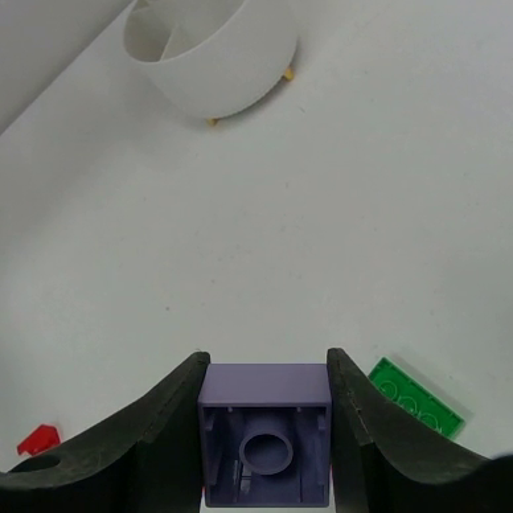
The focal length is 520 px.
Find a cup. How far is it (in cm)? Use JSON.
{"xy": [213, 41], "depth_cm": 42.2}
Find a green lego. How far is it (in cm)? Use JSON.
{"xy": [418, 397], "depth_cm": 32.1}
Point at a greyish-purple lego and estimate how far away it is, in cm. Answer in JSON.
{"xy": [266, 436], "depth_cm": 12.9}
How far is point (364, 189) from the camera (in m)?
0.411
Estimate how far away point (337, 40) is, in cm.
49.3
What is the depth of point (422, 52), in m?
0.441
